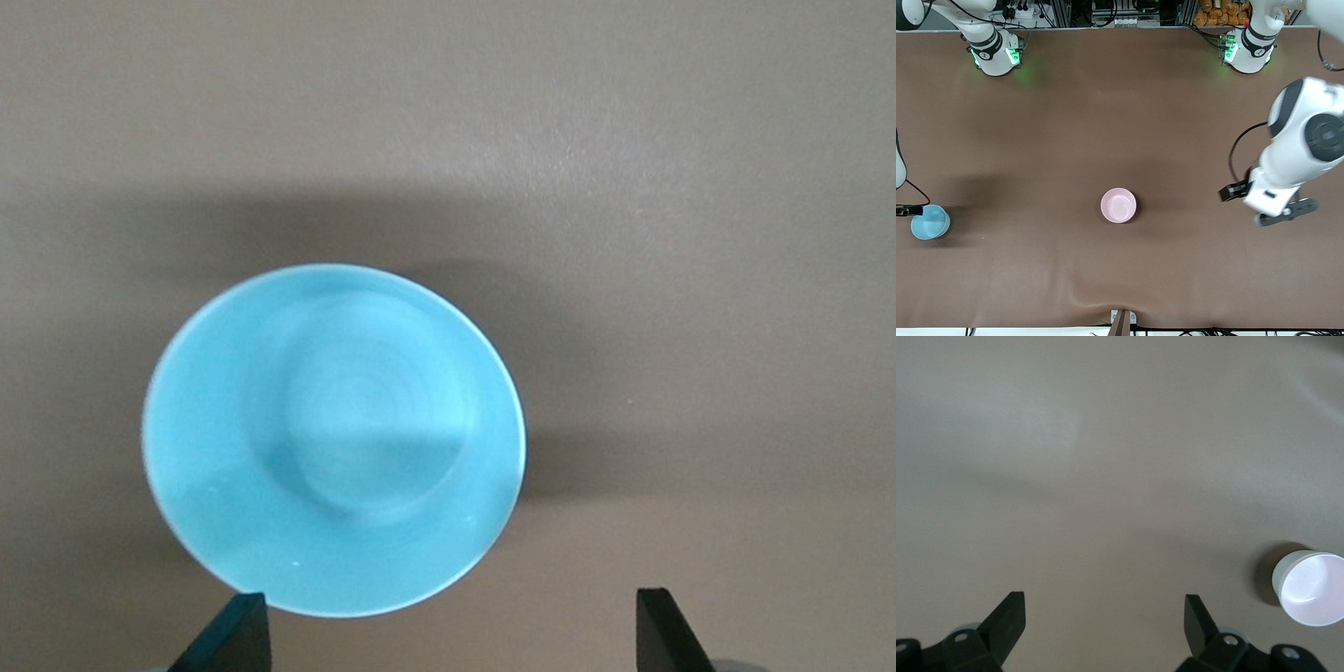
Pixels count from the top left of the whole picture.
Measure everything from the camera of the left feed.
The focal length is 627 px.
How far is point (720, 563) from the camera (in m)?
0.265
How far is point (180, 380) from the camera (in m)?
0.202
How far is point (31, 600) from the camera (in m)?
0.247
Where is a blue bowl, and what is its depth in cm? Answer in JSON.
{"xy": [332, 440], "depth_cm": 24.1}
